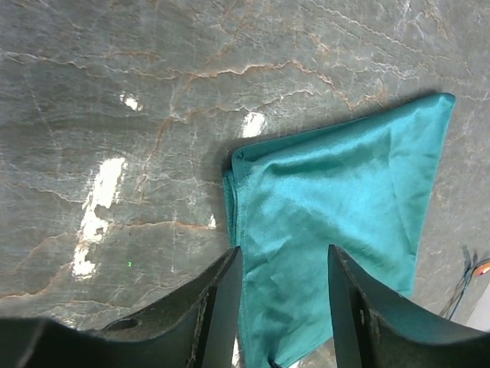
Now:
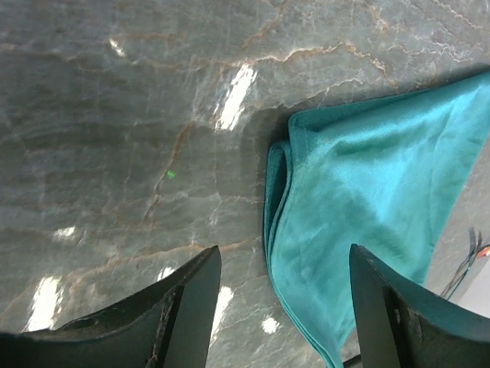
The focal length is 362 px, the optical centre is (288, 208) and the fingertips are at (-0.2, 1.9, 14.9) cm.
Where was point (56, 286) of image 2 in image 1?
[67, 242]
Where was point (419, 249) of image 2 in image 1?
[398, 257]
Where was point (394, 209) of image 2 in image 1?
[360, 221]
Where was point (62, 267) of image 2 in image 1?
[71, 226]
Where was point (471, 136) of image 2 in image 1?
[426, 152]
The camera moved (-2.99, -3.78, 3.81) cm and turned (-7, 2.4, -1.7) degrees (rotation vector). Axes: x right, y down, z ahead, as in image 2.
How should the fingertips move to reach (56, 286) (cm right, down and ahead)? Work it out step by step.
In image 1: (67, 242)
Lens distortion: small
Corrected for the turn = (67, 242) rotated by (7, -2.4, 1.7) degrees = (46, 191)
Parallax in y = 191 - 286 = -95 px
Pixels from centre = 191 - 208 = -17 px
Depth = (focal length * move down - pixels from centre * move ahead) / parallax = (362 * (-3.78) - (-17) * 3.81) / (-95) = (-1368.36 - (-64.77)) / (-95) = -1303.59 / (-95) = 13.7 cm
Right of the camera = (x - centre x) * depth / focal length = (56 - 288) * 13.7 / 362 = -8.8 cm
Down from the camera = (y - centre y) * depth / focal length = (286 - 208) * 13.7 / 362 = 3.0 cm
From the fingertips = (right, down, depth) - fingertips = (-8.8, 3.0, 13.7) - (-0.2, 1.9, 14.9) = (-8.6, 1.1, -1.2) cm
Between the fingers? no
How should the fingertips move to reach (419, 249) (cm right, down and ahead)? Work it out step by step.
In image 1: (398, 257)
Lens distortion: small
Corrected for the turn = (398, 257) rotated by (7, -2.4, 1.7) degrees = (380, 215)
Parallax in x = 380 - 419 = -39 px
Pixels from centre = 380 - 288 = 92 px
Depth = (focal length * move right - pixels from centre * move ahead) / parallax = (362 * (-2.99) - 92 * 3.81) / (-39) = (-1082.38 - 350.52) / (-39) = -1432.9 / (-39) = 36.7 cm
Right of the camera = (x - centre x) * depth / focal length = (419 - 288) * 36.7 / 362 = 13.3 cm
Down from the camera = (y - centre y) * depth / focal length = (249 - 208) * 36.7 / 362 = 4.2 cm
From the fingertips = (right, down, depth) - fingertips = (13.3, 4.2, 36.7) - (-0.2, 1.9, 14.9) = (13.5, 2.3, 21.8) cm
Between the fingers? no
